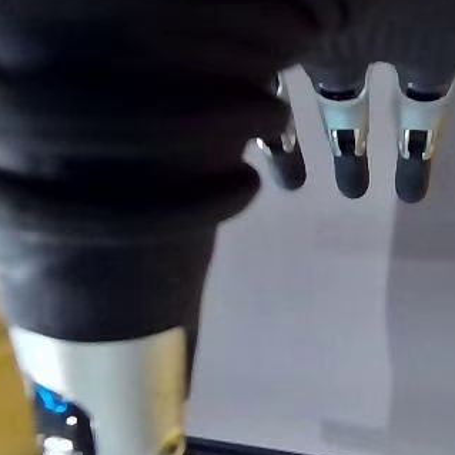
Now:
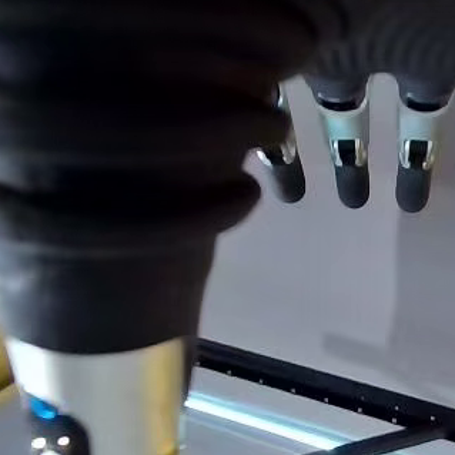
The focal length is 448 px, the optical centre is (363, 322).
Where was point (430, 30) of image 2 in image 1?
on the gripper
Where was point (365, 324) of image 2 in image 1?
[361, 404]
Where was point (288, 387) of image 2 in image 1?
out of view
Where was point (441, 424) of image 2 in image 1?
out of view
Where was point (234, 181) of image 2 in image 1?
on the gripper
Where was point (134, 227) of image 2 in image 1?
on the gripper
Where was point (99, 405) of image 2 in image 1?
on the gripper
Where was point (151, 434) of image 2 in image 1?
on the gripper
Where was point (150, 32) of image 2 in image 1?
on the gripper
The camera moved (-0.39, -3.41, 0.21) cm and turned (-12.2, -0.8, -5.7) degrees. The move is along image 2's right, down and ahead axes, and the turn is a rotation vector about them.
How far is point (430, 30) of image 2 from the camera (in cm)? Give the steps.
In image 1: it moves with the camera, so can't triangulate
Depth by eye ≈ 6.7 cm
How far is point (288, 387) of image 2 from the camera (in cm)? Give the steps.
In image 1: out of view, so can't triangulate
Depth by eye ≈ 83.6 cm
